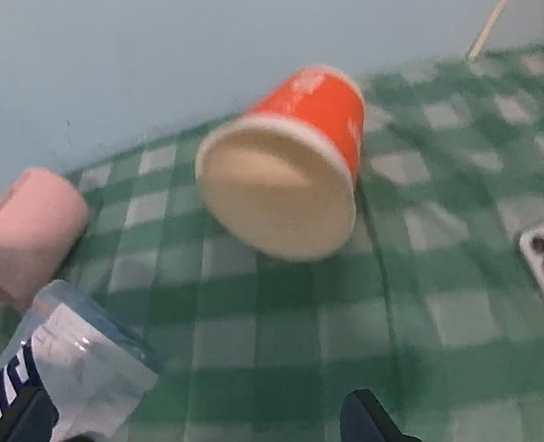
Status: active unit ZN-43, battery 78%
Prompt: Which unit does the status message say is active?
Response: The active unit is ZN-43.

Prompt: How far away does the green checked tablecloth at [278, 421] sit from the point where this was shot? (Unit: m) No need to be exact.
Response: roughly 0.18 m

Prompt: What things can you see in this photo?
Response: A red paper cup, a pink cylindrical object, a clear plastic item with a white label, a thin stick and part of a pale object at the right edge are on a checked cloth.

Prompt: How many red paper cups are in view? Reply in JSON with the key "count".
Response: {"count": 1}

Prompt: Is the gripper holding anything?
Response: No, the gripper doesn't appear to be holding anything.

